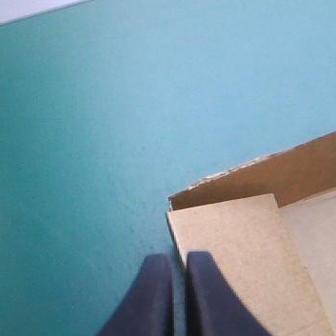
### What's the range from the camera to the box seen at (253, 244)? (Unit: inches) Return JSON.
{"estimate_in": 12.2}

### From where this photo was taken, how far away is pixel (63, 82)? (Unit: inches) Return JSON.
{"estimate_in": 19.0}

### what depth is pixel (187, 99) at
(Unit: inches) Return JSON.
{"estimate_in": 18.5}

### I'm wondering how far the box seen at (253, 244) is from pixel (330, 84). (Unit: inches) Return JSON.
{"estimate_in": 9.2}

